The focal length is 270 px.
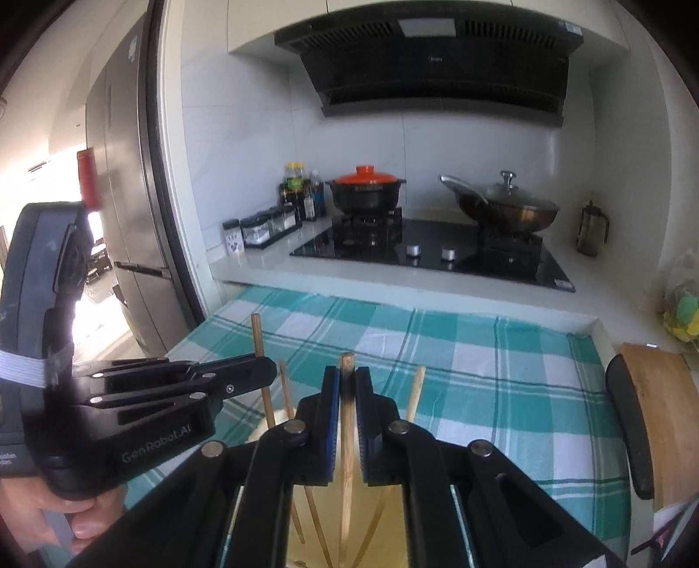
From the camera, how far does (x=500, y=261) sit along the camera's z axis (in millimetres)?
602

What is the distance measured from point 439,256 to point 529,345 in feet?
1.054

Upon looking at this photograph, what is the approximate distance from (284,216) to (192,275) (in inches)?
15.07

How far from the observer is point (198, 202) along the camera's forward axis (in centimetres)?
66.2

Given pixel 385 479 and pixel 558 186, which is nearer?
pixel 385 479

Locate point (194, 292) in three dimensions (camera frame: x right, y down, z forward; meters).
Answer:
(-0.474, -0.030, 0.748)

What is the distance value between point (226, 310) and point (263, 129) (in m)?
0.707

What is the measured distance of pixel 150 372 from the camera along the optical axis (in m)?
0.129

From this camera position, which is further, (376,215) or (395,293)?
(376,215)

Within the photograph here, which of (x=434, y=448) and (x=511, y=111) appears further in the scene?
(x=511, y=111)

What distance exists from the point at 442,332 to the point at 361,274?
0.222m

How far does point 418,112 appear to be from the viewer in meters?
0.788

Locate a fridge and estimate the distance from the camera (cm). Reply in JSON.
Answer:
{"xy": [127, 219], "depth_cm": 77.8}

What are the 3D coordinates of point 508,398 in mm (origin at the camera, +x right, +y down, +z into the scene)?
(247, 145, 333)

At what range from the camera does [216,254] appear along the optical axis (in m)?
0.772

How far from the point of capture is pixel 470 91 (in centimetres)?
59.7

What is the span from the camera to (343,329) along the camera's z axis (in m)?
0.520

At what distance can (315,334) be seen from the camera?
51.6 cm

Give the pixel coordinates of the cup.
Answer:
(389,520)
